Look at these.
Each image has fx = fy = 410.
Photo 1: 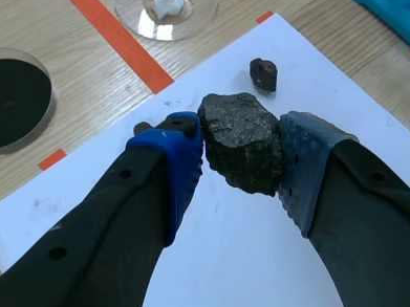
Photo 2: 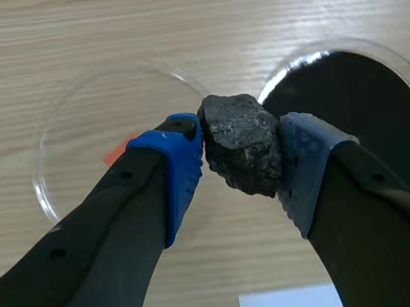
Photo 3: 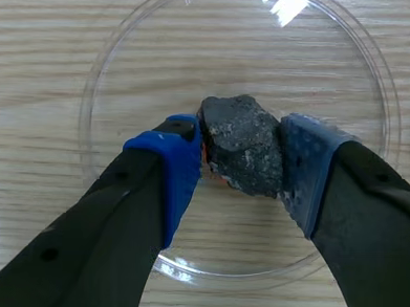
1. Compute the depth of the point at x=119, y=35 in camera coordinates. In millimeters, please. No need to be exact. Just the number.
123
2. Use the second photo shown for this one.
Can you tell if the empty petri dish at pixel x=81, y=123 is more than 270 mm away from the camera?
No
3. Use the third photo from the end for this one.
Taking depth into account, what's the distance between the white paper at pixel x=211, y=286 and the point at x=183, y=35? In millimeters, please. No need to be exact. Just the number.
205
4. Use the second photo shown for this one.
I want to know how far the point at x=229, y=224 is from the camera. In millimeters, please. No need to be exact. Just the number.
192
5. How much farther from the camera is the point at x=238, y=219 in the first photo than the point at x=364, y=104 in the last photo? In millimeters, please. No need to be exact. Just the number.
168
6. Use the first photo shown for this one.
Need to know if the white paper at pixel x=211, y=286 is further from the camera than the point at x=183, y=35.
No
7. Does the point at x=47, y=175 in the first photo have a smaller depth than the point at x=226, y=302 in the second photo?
No
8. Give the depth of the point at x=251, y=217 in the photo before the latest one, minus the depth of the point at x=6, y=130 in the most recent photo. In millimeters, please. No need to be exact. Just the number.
65
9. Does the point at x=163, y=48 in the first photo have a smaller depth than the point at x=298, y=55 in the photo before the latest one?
No
